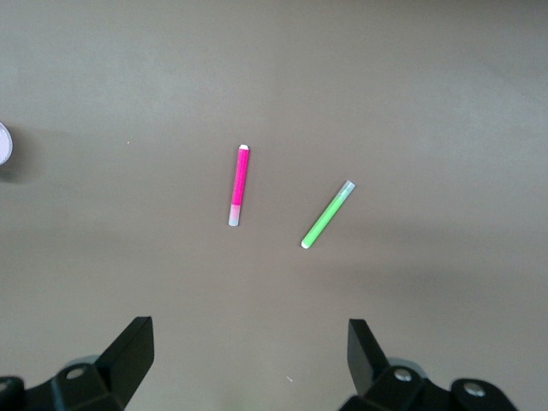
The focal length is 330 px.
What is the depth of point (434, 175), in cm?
53.5
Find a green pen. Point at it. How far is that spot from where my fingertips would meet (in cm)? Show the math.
Where the fingertips would meet: at (254, 327), depth ≈ 16.4 cm
Green pen: at (348, 186), depth ≈ 53.4 cm
Ahead = object depth − fingertip depth = 53.4 − 16.4 = 37.0 cm
Right of the fingertips ≈ 12.8 cm
Down from the fingertips ≈ -9.3 cm
Distance = √(ahead² + right² + down²) = √(37.0² + 12.8² + (-9.3)²) = 40.2 cm
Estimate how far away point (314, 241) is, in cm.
56.4
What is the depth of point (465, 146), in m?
0.524
